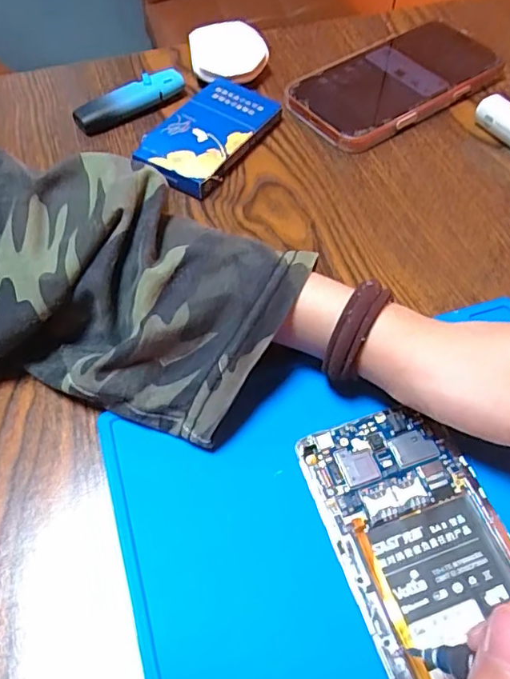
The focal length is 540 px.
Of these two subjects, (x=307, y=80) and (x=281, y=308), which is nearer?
(x=281, y=308)

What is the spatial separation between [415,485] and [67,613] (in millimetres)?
154

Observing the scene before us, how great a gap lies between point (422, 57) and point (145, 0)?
97.3 centimetres

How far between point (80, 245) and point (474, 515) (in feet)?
0.681

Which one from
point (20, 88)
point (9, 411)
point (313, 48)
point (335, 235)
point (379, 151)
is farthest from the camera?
point (313, 48)

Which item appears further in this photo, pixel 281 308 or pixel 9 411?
pixel 9 411

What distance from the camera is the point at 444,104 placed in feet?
1.290

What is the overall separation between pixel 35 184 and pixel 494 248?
25.7cm

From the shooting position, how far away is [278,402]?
0.265 metres

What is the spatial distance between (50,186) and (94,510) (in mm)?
152

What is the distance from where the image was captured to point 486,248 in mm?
325

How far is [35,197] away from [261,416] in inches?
5.73

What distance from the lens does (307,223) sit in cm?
33.6

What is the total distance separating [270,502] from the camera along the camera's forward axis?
242 millimetres

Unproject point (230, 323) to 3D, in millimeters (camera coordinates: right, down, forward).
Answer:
(-10, -7, 236)

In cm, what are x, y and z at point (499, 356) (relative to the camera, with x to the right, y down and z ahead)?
(9.8, 0.7, 21.7)

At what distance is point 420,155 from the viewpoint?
1.219ft

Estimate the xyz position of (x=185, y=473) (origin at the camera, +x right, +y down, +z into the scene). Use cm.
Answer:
(-3.2, 6.1, 25.0)

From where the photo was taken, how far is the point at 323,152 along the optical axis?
37.1cm

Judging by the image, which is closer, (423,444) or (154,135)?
(423,444)

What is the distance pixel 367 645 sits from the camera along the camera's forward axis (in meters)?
0.210

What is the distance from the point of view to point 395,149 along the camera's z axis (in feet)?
1.236

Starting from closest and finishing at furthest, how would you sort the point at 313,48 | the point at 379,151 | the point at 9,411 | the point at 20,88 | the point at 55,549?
1. the point at 55,549
2. the point at 9,411
3. the point at 379,151
4. the point at 20,88
5. the point at 313,48
